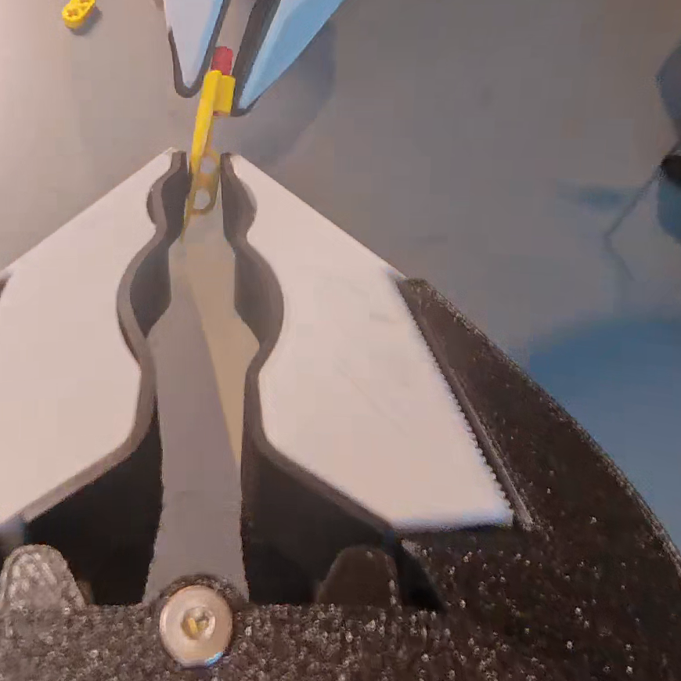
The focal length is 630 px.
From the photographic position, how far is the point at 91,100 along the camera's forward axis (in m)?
0.191

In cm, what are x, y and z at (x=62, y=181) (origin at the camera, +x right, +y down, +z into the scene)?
(-8.8, -5.0, 17.9)

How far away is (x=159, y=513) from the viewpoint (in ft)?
0.530

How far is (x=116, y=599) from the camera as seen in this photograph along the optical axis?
15.4 centimetres

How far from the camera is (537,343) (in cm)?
21.0

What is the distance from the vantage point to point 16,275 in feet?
0.293

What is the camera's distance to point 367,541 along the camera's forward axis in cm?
7.2

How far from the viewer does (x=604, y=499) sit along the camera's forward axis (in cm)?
7.8

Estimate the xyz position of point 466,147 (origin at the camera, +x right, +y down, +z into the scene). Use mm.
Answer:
(42, -70, 228)

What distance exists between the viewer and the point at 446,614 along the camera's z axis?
66 millimetres

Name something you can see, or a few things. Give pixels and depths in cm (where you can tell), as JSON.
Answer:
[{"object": "red pin", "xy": [221, 59], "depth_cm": 13.7}, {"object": "thin yellow perforated beam", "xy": [203, 154]}]
